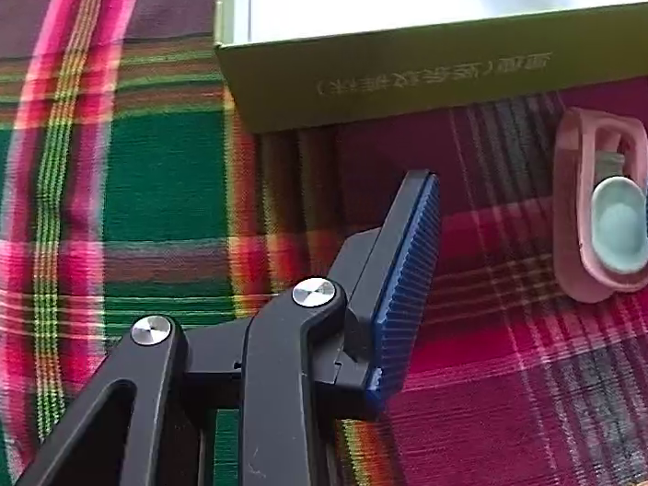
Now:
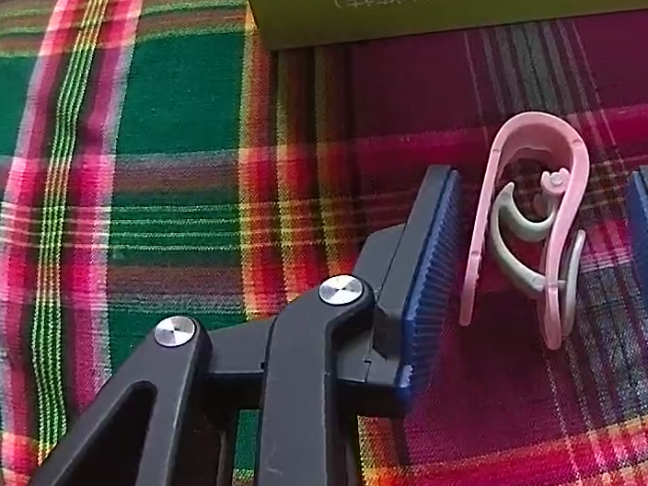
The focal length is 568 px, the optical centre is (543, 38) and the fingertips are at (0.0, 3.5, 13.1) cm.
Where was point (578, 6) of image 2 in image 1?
[565, 81]
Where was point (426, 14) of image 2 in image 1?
[411, 97]
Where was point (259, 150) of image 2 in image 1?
[249, 239]
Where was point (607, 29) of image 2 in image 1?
[593, 103]
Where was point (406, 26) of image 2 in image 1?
[391, 108]
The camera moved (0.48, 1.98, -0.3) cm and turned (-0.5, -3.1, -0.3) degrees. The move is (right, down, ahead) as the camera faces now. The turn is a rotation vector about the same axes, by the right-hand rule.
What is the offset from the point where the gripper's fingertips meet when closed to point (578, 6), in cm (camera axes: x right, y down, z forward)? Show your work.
In image 1: (565, 81)
Lens distortion: small
Corrected for the turn = (565, 81) rotated by (0.5, 3.1, 0.3) degrees = (596, 76)
Shift in y = 76 - 6 = 70 px
Pixels from centre = 76 - 38 = 38 px
Depth = (focal length * move down - pixels from centre * move ahead) / shift = (568 * 1.98 - 38 * (-0.3)) / 70 = (1124.64 - (-11.4)) / 70 = 1136.04 / 70 = 16.2 cm
Right of the camera = (x - centre x) * depth / focal length = (578 - 543) * 16.2 / 568 = 1.0 cm
Down from the camera = (y - centre y) * depth / focal length = (6 - 38) * 16.2 / 568 = -0.9 cm
From the fingertips = (right, down, depth) - fingertips = (1.0, -0.9, 16.2) - (0.0, 3.5, 13.1) = (1.0, -4.4, 3.1) cm
Would closing now pinch that exact spot? no
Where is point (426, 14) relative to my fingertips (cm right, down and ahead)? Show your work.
In image 1: (411, 97)
Lens distortion: small
Corrected for the turn = (411, 97) rotated by (0.5, 3.1, 0.3) degrees = (443, 91)
Shift in y = 91 - 14 = 77 px
Pixels from centre = 91 - 38 = 53 px
Depth = (focal length * move down - pixels from centre * move ahead) / shift = (568 * 1.98 - 53 * (-0.3)) / 77 = (1124.64 - (-15.9)) / 77 = 1140.54 / 77 = 14.8 cm
Right of the camera = (x - centre x) * depth / focal length = (426 - 543) * 14.8 / 568 = -3.0 cm
Down from the camera = (y - centre y) * depth / focal length = (14 - 38) * 14.8 / 568 = -0.6 cm
From the fingertips = (right, down, depth) - fingertips = (-3.0, -0.6, 14.8) - (0.0, 3.5, 13.1) = (-3.0, -4.1, 1.7) cm
Would closing now pinch that exact spot? no
